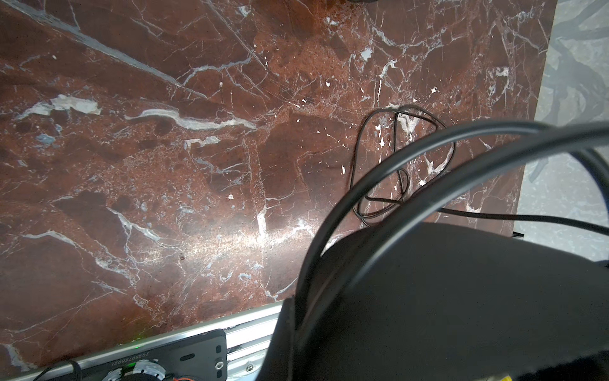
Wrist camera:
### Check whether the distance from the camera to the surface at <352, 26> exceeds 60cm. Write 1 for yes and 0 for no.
0

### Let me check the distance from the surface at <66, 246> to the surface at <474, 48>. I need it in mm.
667mm

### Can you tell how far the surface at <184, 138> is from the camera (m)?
0.231m

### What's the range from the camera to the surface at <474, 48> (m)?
0.410m

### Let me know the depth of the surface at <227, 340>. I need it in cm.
28.8cm

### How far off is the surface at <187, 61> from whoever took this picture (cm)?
22.2cm

